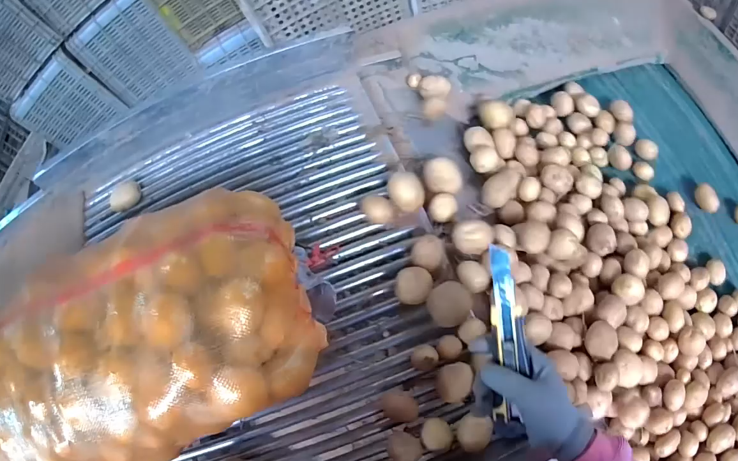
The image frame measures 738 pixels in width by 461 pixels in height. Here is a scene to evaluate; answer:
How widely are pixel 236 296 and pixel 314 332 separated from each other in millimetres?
104

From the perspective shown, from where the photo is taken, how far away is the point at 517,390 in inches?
12.50

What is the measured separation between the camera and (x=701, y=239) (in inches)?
25.49

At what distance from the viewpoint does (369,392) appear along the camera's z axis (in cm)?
52.9

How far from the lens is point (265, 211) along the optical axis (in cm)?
47.9

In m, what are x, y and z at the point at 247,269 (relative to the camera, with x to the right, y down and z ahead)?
(-0.126, 0.038, 0.394)

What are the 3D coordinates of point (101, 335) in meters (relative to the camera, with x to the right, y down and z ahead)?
(-0.297, 0.100, 0.350)

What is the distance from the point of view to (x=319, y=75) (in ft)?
2.507

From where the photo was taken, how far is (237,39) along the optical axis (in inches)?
42.32

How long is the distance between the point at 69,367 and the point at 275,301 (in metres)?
0.266

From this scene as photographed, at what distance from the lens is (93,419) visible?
1.082 ft

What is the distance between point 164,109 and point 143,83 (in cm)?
60.7

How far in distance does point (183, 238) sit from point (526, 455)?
0.480m

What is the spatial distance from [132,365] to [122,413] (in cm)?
6.2

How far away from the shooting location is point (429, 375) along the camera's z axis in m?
0.523

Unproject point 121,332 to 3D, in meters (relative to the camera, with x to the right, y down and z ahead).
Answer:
(-0.266, 0.096, 0.350)

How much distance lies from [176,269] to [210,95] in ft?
1.455

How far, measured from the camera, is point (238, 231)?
0.421 m
